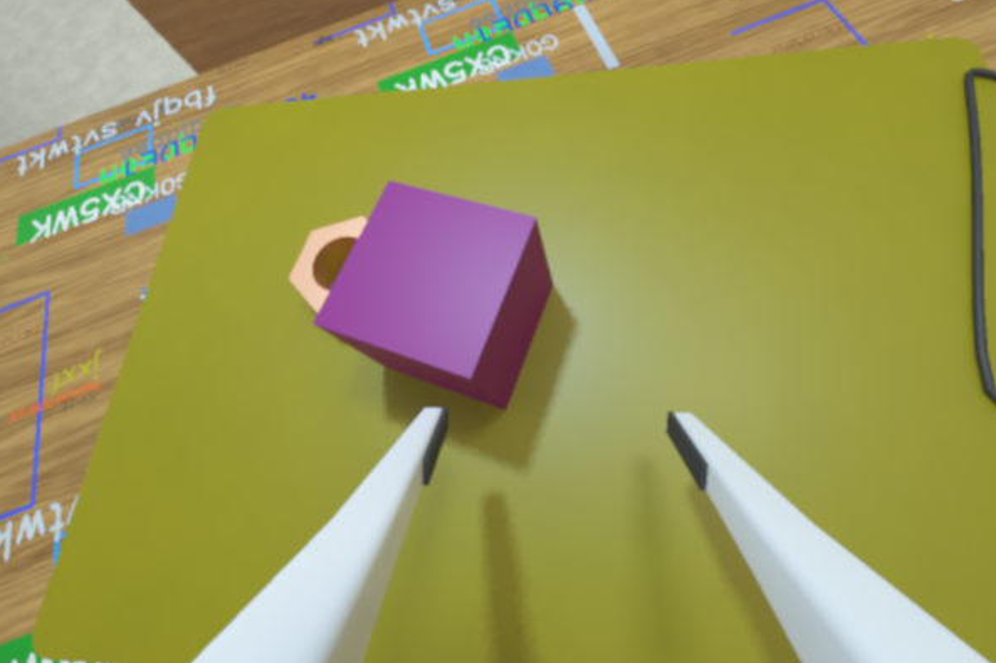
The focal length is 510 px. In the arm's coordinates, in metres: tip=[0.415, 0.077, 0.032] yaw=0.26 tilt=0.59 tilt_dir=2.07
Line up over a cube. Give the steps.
Cube: at (442, 291)
Going straight down, the gripper lands at: (569, 437)
Gap right in the picture ≈ -0.034 m
Gap up in the picture ≈ 0.037 m
Picture right, in the arm's axes = (cos(yaw), sin(yaw)) = (cos(0.26), sin(0.26)) = (0.966, 0.257)
Picture up, in the arm's axes = (-sin(yaw), cos(yaw)) = (-0.257, 0.966)
Move = gap right * picture right + gap up * picture up = -0.034 * (0.966, 0.257) + 0.037 * (-0.257, 0.966) = (-0.042, 0.027) m
Target = tip + move = (0.415, 0.077) + (-0.042, 0.027) = (0.373, 0.104) m
Distance to move = sqrt((-0.042)^2 + 0.027^2) = 0.050 m
Lined up before the move (within 0.02 m)? 0.050 >= 0.02, so no
